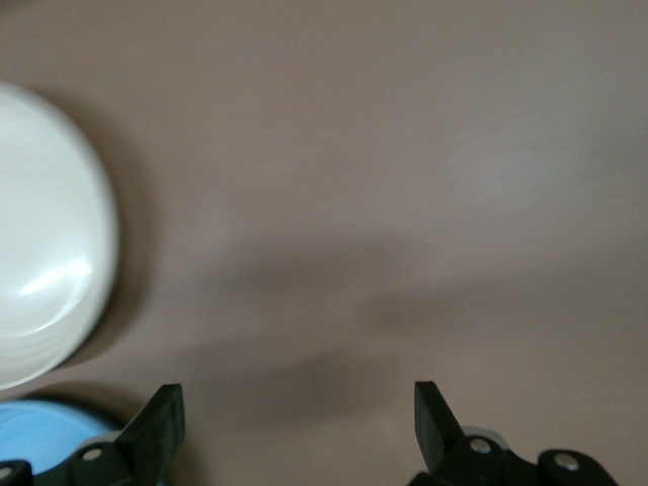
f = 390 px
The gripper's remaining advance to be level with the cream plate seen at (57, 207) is 0.115 metres.
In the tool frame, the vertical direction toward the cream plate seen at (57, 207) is up.
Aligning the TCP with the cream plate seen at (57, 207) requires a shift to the left.
